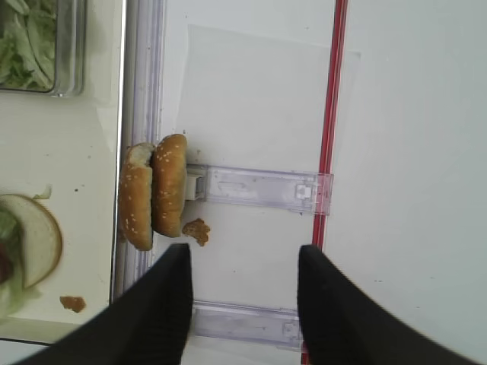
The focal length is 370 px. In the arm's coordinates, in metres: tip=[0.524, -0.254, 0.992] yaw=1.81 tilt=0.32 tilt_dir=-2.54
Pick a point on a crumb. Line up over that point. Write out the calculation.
Crumb: at (196, 230)
Where the gripper would land: (271, 188)
Error right in the image ≈ -0.070 m
Error up in the image ≈ -0.042 m
Image right, in the arm's axes = (cos(yaw), sin(yaw)) = (cos(1.81), sin(1.81)) = (-0.237, 0.972)
Image up, in the arm's axes = (-sin(yaw), cos(yaw)) = (-0.972, -0.237)
Move = error right × image right + error up × image up = -0.070 × (-0.237, 0.972) + (-0.042) × (-0.972, -0.237) = (0.057, -0.058) m
Goal = tip + move = (0.524, -0.254) + (0.057, -0.058) = (0.581, -0.312) m
Length of the move = √(0.057² + (-0.058)²) = 0.081 m
Lined up already (within 0.02 m)? 0.081 ≥ 0.02, so no
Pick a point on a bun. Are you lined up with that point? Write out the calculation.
Bun: at (170, 155)
Where the gripper would land: (271, 188)
Error right in the image ≈ -0.072 m
Error up in the image ≈ 0.032 m
Image right, in the arm's axes = (cos(yaw), sin(yaw)) = (cos(1.81), sin(1.81)) = (-0.237, 0.972)
Image up, in the arm's axes = (-sin(yaw), cos(yaw)) = (-0.972, -0.237)
Move = error right × image right + error up × image up = -0.072 × (-0.237, 0.972) + 0.032 × (-0.972, -0.237) = (-0.014, -0.078) m
Goal = tip + move = (0.524, -0.254) + (-0.014, -0.078) = (0.510, -0.332) m
Length of the move = √((-0.014)² + (-0.078)²) = 0.079 m
Lined up (within 0.02 m)? 0.079 ≥ 0.02, so no
